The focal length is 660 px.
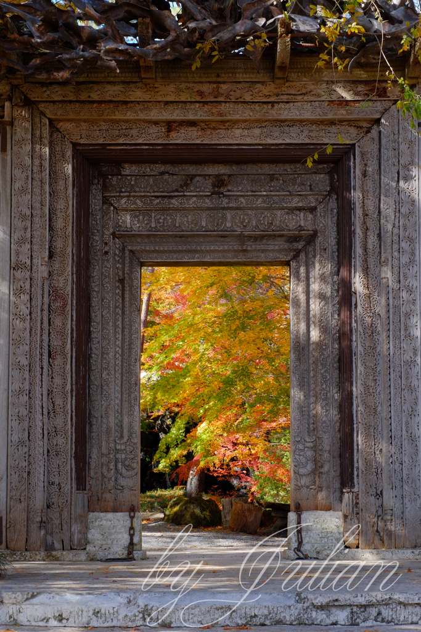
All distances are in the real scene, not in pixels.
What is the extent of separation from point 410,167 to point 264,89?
1700 millimetres

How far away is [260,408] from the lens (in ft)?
35.4

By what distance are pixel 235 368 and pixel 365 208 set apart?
15.5 feet

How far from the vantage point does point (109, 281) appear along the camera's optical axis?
23.6ft

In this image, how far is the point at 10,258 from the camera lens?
6.71 metres

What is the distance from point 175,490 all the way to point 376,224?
433 inches

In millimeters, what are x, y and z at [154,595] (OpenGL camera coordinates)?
(-396, -1972, -4676)

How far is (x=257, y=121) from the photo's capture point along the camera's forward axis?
6938mm

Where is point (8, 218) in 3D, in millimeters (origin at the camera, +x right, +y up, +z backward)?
(-2050, 987, -6738)

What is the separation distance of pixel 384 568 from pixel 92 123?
17.0 ft

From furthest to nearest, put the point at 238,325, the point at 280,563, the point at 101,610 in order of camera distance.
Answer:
the point at 238,325 → the point at 280,563 → the point at 101,610

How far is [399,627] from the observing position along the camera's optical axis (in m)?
4.57

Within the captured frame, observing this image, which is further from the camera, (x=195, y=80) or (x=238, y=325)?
(x=238, y=325)

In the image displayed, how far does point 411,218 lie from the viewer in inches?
266

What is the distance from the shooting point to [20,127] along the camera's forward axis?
6.81 metres

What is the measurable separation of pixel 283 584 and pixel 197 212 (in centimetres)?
394

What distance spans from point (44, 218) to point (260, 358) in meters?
5.00

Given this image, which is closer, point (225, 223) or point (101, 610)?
point (101, 610)

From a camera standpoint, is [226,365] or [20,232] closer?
[20,232]

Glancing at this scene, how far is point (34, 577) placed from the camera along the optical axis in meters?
5.47

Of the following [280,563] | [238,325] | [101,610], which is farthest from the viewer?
[238,325]

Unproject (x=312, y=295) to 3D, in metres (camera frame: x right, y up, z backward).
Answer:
(1.10, 0.22, -7.18)

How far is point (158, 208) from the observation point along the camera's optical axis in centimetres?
724
